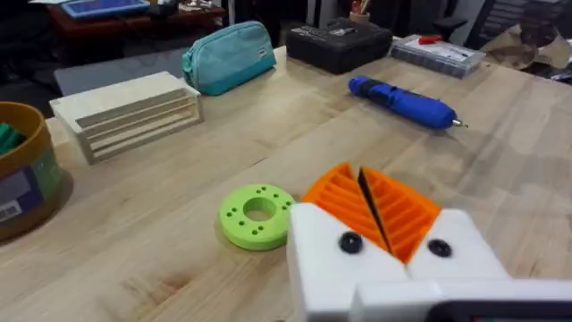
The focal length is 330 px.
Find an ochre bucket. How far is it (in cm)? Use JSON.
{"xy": [30, 171], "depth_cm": 32.0}
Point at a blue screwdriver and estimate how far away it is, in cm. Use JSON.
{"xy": [416, 106], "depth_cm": 55.9}
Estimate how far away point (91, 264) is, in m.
0.32
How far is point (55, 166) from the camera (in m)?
0.36
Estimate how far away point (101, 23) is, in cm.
125.0
